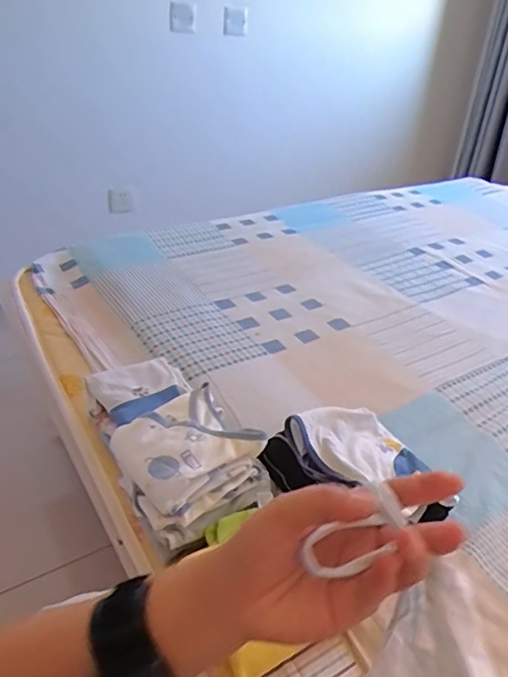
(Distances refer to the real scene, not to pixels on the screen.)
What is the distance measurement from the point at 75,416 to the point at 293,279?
54.6cm

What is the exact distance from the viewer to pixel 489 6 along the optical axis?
2.297 m

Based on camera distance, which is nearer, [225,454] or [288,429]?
[225,454]

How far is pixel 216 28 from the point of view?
182.2 centimetres

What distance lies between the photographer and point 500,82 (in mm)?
2308

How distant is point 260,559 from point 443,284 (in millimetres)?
1021

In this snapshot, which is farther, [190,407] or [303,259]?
[303,259]

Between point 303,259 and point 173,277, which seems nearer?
point 173,277

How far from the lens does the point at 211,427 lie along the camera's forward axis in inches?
25.85

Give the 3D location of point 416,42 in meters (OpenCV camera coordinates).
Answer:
(0.748, -1.361, 2.476)

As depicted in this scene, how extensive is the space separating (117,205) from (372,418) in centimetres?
161.8

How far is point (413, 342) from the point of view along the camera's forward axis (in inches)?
39.66

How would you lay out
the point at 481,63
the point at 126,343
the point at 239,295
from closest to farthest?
1. the point at 126,343
2. the point at 239,295
3. the point at 481,63

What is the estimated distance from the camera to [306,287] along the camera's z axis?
1151 millimetres

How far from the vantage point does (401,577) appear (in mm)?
289

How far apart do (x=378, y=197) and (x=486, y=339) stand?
2.496ft

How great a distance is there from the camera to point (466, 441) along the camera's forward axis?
0.788 meters

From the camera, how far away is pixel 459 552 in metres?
0.621

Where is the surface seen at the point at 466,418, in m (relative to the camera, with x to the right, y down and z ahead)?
(0.328, 0.124, 0.829)

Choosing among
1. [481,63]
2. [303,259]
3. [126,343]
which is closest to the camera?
[126,343]

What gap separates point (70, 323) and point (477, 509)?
0.758 m

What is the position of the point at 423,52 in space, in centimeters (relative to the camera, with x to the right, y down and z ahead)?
(79.5, -133.8, 252.2)

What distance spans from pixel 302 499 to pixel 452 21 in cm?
272.4
